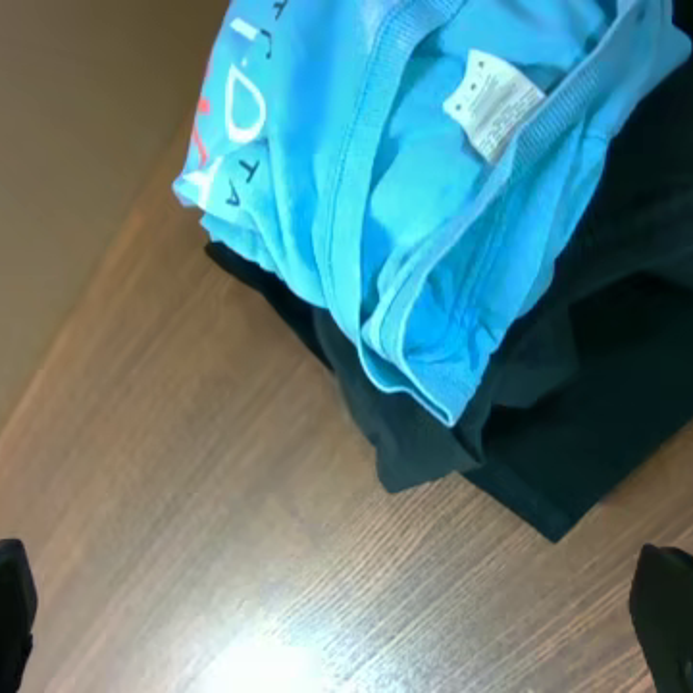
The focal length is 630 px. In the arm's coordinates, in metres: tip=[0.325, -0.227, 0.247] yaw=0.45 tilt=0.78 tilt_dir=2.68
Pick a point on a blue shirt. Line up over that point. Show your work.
Blue shirt: pixel (409, 174)
Going straight down, the gripper lands at: (603, 489)
Offset right in the picture ≈ -0.043 m
Offset up in the picture ≈ 0.118 m
Picture right, in the arm's axes = (cos(yaw), sin(yaw)) = (cos(0.45), sin(0.45)) = (0.900, 0.435)
Picture up, in the arm's axes = (-sin(yaw), cos(yaw)) = (-0.435, 0.900)
Move = offset right · picture right + offset up · picture up = -0.043 · (0.900, 0.435) + 0.118 · (-0.435, 0.900) = (-0.090, 0.087) m
New position = tip + move = (0.325, -0.227) + (-0.090, 0.087) = (0.235, -0.140) m
Length of the move = √((-0.090)² + 0.087²) = 0.125 m
Lined up before moving (within 0.02 m)? 0.125 ≥ 0.02, so no
